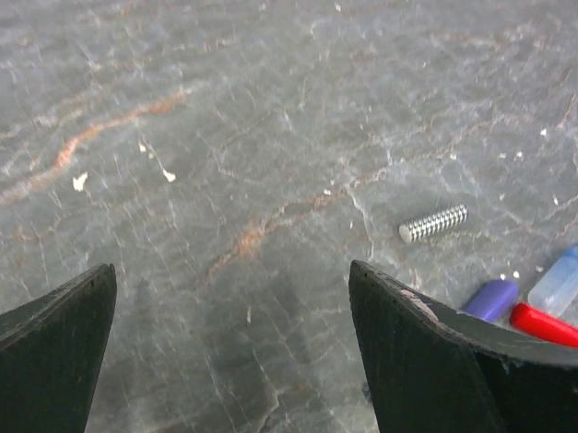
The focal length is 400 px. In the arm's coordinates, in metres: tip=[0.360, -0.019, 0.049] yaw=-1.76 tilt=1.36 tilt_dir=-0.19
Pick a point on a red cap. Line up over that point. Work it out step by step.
Red cap: at (539, 324)
Going straight down, the gripper lands at: (232, 303)
Gap right in the picture ≈ 0.140 m
Gap up in the picture ≈ -0.012 m
Picture right, in the arm's axes = (cos(yaw), sin(yaw)) = (cos(-1.76), sin(-1.76)) = (-0.188, -0.982)
Picture up, in the arm's axes = (-sin(yaw), cos(yaw)) = (0.982, -0.188)
Move = gap right * picture right + gap up * picture up = 0.140 * (-0.188, -0.982) + (-0.012) * (0.982, -0.188) = (-0.038, -0.135) m
Target = tip + move = (0.360, -0.019) + (-0.038, -0.135) = (0.322, -0.154) m
Length of the move = sqrt((-0.038)^2 + (-0.135)^2) = 0.140 m
Lined up to begin with (within 0.02 m)? 0.140 >= 0.02, so no
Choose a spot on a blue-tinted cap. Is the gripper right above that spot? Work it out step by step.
Blue-tinted cap: at (496, 297)
Going straight down, the gripper lands at: (232, 303)
Gap right in the picture ≈ 0.122 m
Gap up in the picture ≈ 0.000 m
Picture right, in the arm's axes = (cos(yaw), sin(yaw)) = (cos(-1.76), sin(-1.76)) = (-0.188, -0.982)
Picture up, in the arm's axes = (-sin(yaw), cos(yaw)) = (0.982, -0.188)
Move = gap right * picture right + gap up * picture up = 0.122 * (-0.188, -0.982) + 0.000 * (0.982, -0.188) = (-0.023, -0.120) m
Target = tip + move = (0.360, -0.019) + (-0.023, -0.120) = (0.337, -0.139) m
Length of the move = sqrt((-0.023)^2 + (-0.120)^2) = 0.122 m
Lined up (within 0.02 m)? 0.122 >= 0.02, so no
